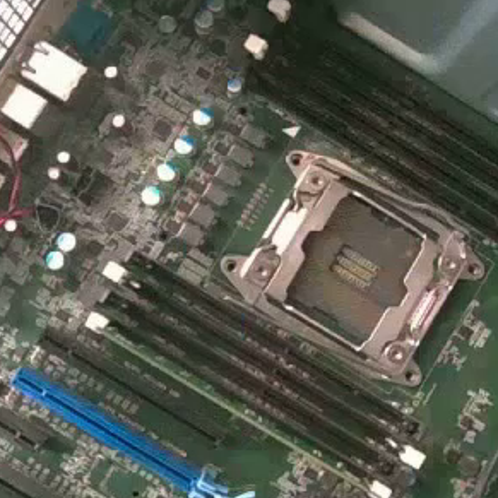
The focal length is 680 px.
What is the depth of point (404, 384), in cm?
30.1
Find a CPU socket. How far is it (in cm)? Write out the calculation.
Position in the image: (355, 266)
Endpoints: (273, 219), (437, 311)
Apparent size = sqrt((437 - 273)^2 + (311 - 219)^2) = 188 px
True size: about 8.4 cm
Depth = focal length * true size / apparent size = 680 * 8.4 / 188 = 30.4 cm
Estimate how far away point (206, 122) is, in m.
0.30
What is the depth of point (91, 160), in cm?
30.0
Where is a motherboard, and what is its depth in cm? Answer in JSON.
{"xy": [290, 279], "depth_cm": 30.0}
